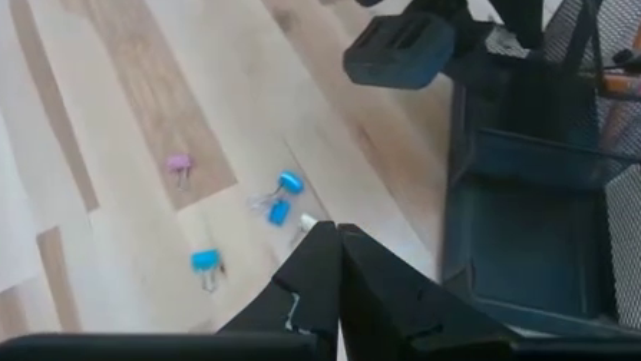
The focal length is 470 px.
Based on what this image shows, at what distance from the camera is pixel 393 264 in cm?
8.3

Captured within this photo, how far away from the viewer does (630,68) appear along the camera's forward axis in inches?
10.30

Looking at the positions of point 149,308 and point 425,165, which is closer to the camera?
point 149,308

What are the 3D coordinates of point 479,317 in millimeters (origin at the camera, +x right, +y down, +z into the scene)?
(22, 19, 66)

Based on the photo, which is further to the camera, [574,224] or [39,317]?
[574,224]

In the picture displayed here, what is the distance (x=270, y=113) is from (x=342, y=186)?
0.253 feet

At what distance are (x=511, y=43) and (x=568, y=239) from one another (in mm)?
148

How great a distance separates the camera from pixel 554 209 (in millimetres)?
322

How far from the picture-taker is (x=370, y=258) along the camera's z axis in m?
0.085

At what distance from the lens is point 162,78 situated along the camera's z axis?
1.146ft

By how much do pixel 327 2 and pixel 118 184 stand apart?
226 millimetres

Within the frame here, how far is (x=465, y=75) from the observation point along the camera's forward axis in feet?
0.911

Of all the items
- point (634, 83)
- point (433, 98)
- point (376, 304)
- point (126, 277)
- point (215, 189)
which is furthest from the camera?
point (433, 98)

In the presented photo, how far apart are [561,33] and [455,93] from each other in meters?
0.078

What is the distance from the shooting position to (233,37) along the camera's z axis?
1.212ft

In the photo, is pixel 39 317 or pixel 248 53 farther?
pixel 248 53

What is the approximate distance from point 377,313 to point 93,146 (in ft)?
1.001

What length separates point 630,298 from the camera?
0.297 m

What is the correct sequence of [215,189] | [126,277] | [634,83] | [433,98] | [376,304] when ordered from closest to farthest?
[376,304] → [634,83] → [126,277] → [215,189] → [433,98]

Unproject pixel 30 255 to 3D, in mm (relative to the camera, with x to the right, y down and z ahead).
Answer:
(-185, 48, 287)

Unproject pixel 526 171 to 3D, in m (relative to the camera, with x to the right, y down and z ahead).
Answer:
(0.134, -0.006, 0.312)

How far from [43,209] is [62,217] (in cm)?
1.4

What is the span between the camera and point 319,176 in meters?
0.322
